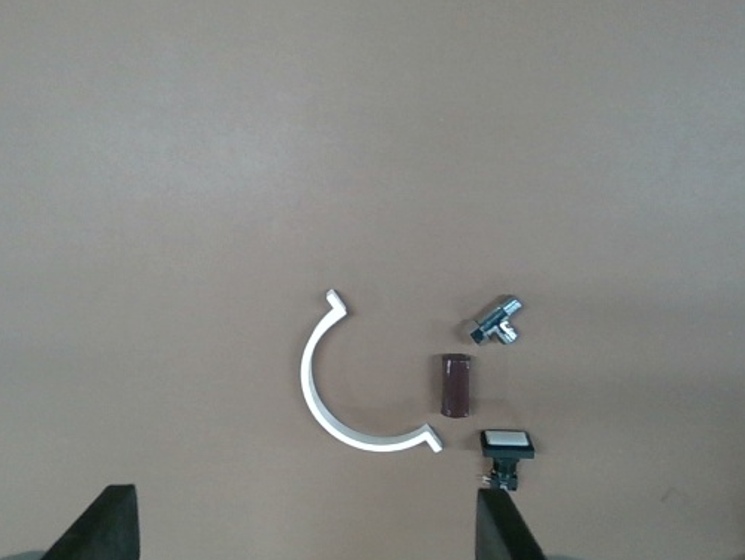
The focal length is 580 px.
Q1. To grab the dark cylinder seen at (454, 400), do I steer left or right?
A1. Right

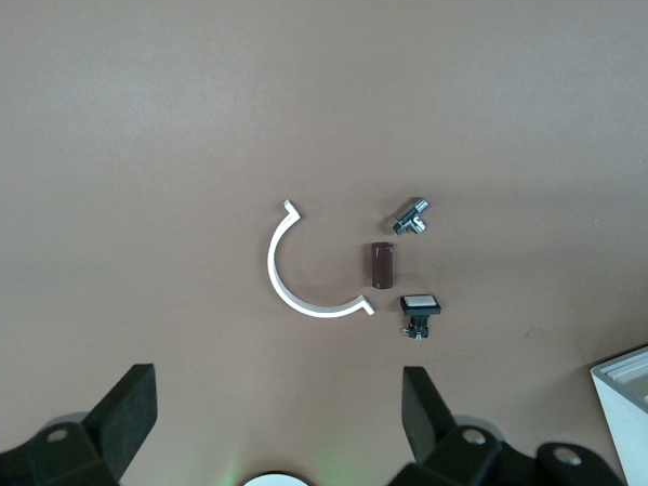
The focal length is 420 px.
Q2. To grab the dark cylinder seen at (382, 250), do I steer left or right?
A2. Right

